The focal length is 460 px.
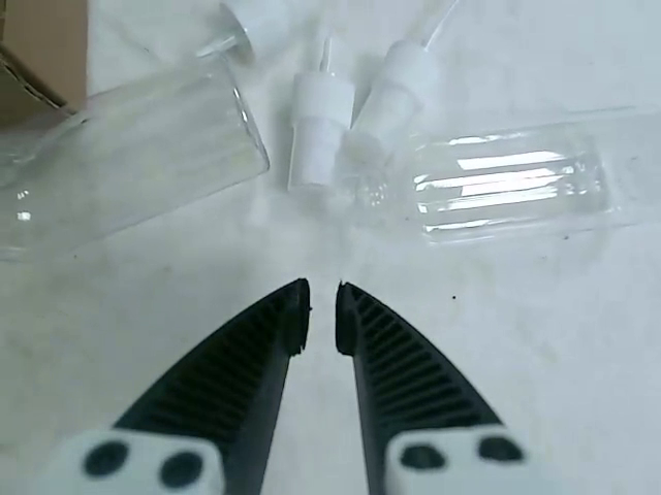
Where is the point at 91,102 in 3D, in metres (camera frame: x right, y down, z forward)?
(-0.097, -0.057, 0.183)

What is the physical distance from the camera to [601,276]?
192 millimetres

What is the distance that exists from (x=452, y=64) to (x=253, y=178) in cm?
9.9

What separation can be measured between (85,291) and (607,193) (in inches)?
8.35

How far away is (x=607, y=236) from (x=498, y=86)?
78 millimetres

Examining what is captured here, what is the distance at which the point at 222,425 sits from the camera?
86mm

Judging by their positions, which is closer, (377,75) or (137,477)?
(137,477)

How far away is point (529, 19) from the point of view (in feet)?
0.684

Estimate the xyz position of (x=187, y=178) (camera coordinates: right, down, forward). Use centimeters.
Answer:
(-5.9, -2.7, 18.2)

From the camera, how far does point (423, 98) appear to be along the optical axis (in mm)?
195

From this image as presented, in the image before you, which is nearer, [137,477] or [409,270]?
[137,477]

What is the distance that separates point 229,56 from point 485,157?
0.114 metres

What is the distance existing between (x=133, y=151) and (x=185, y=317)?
2.67 inches

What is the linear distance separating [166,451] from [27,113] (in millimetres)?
148

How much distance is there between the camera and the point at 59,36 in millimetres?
161

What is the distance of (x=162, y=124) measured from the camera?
184 mm

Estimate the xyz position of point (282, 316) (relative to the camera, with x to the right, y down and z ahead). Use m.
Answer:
(-0.015, 0.018, 0.123)

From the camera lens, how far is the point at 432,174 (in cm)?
19.2

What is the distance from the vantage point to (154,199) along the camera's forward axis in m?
0.180

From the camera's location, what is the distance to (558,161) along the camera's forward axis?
0.197 metres
